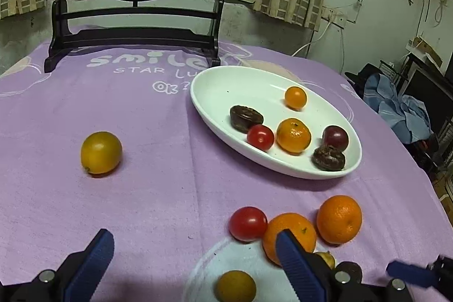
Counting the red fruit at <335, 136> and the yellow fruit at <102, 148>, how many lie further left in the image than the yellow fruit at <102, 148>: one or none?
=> none
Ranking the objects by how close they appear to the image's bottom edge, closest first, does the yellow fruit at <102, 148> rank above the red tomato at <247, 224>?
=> no
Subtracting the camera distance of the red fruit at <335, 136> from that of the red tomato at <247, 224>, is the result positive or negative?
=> negative
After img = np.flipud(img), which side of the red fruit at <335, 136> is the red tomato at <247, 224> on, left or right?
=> left
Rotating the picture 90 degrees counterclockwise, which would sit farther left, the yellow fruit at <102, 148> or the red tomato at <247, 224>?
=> the yellow fruit
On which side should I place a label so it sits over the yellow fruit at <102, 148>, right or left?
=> left
